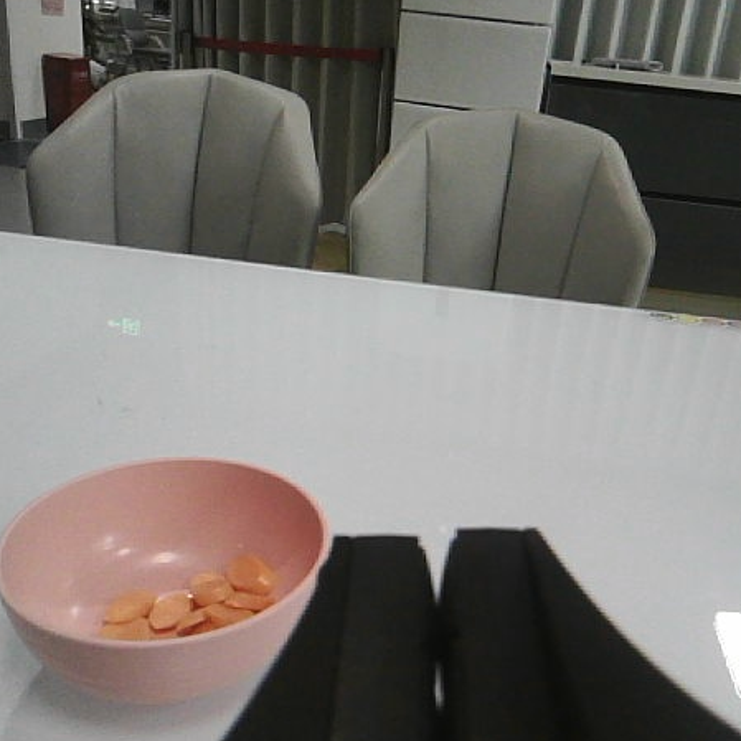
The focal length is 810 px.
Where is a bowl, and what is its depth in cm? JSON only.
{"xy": [149, 523], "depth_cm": 40.5}
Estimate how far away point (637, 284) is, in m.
1.213
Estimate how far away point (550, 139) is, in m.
1.313
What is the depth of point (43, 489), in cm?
47.4
